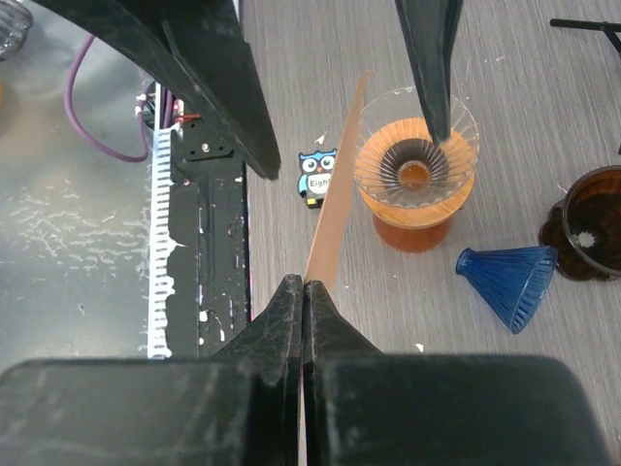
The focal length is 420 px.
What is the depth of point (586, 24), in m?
0.486
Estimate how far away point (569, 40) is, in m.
0.514
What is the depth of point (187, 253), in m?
0.533
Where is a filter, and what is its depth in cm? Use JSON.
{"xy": [509, 274], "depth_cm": 40.5}
